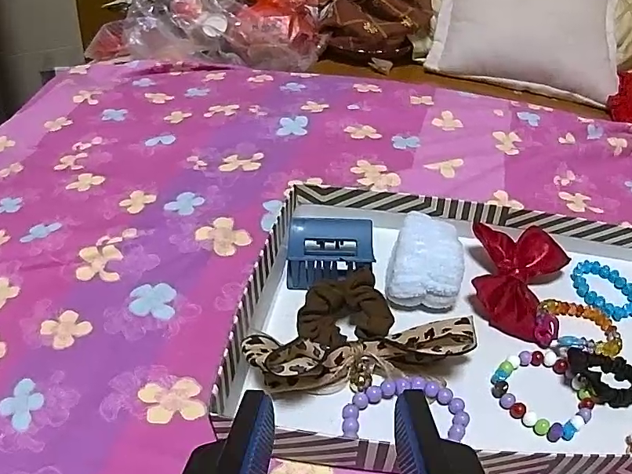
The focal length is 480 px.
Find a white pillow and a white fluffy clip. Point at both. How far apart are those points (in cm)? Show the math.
White pillow: pixel (524, 19), depth ~ 80.9 cm
White fluffy clip: pixel (426, 264), depth ~ 32.4 cm
Gap across the image ~ 59.8 cm
Depth gap = 80.9 - 32.4 = 48.5 cm
Total distance = sqrt(gap across the image**2 + depth gap**2) = sqrt(59.8**2 + 48.5**2) = 77.0 cm
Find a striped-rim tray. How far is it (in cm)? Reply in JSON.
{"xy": [532, 463], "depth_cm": 22.2}
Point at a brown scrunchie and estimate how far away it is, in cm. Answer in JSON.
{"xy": [343, 310], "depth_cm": 32.6}
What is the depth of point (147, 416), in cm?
27.0
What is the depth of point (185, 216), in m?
0.423
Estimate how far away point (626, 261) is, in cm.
38.9
